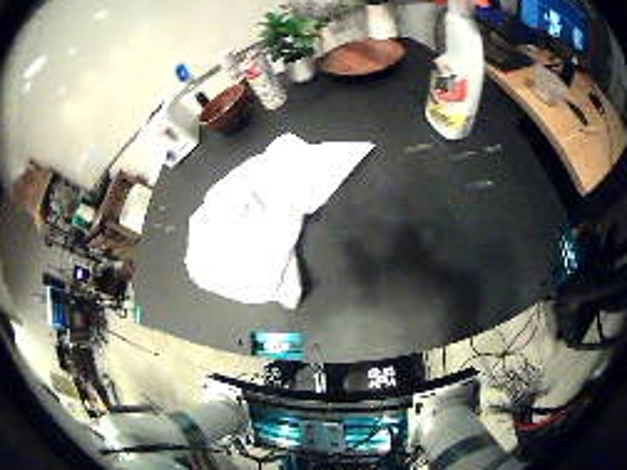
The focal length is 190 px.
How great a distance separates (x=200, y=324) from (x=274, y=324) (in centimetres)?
19.2

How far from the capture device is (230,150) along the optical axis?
493 millimetres

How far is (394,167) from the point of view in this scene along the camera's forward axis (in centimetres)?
30.5

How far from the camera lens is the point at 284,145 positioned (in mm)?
368

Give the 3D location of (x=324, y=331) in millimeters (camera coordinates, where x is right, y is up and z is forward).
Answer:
(17, -150, 277)

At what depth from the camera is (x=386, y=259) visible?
0.897ft

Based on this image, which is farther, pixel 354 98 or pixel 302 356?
pixel 354 98

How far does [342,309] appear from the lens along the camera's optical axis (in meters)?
0.277

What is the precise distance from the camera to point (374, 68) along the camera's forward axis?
0.356 meters

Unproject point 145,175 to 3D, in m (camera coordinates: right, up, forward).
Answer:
(-1.259, 0.381, 1.038)

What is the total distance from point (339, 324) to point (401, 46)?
2.756 ft

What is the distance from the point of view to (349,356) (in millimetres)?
254

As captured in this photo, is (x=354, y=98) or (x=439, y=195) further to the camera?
(x=354, y=98)

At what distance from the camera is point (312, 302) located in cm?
29.6

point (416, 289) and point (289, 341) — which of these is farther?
point (289, 341)

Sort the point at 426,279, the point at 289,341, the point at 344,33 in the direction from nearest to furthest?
1. the point at 426,279
2. the point at 289,341
3. the point at 344,33

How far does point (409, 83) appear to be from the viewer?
0.344 meters

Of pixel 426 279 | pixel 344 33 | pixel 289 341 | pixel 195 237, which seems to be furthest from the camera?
pixel 344 33

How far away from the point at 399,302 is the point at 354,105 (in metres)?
0.429

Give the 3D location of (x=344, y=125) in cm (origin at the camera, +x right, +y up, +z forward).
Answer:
(7.1, 24.3, 37.1)

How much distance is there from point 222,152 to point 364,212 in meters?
0.467

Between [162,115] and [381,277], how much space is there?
30.41 inches

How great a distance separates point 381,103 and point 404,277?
383 mm
